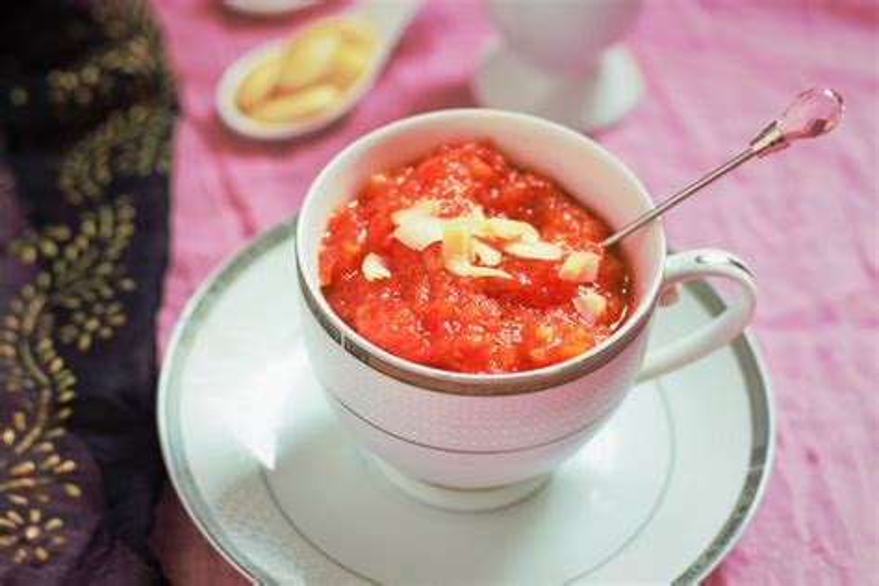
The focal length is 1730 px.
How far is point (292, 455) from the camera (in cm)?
38.3
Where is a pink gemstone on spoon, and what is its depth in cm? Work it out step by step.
Pixel: (811, 115)
Opposite edges: (781, 132), (840, 97)
Apparent span = sqrt((840 - 781)^2 + (132 - 97)^2) = 69 px
Real span: about 1.4 cm
Distance = focal length * real span / apparent span = 1730 * 1.4 / 69 = 35.1 cm
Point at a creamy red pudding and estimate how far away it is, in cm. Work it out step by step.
Pixel: (471, 264)
Opposite edges: (323, 238), (627, 293)
Apparent span = sqrt((627 - 323)^2 + (293 - 238)^2) = 309 px
Real span: about 6.4 cm
Distance = focal length * real span / apparent span = 1730 * 6.4 / 309 = 35.8 cm
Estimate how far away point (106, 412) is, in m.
0.393
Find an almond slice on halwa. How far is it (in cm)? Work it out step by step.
Pixel: (462, 253)
Opposite edges: (444, 225), (497, 277)
Apparent span = sqrt((497 - 444)^2 + (277 - 225)^2) = 74 px
Real span: about 1.5 cm
Distance = focal length * real span / apparent span = 1730 * 1.5 / 74 = 35.1 cm
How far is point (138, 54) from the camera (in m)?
0.474
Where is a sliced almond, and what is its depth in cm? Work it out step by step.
Pixel: (295, 104)
Opposite edges: (251, 115), (338, 93)
Apparent span = sqrt((338 - 251)^2 + (115 - 93)^2) = 90 px
Real span: about 2.5 cm
Distance = focal length * real span / apparent span = 1730 * 2.5 / 90 = 48.1 cm
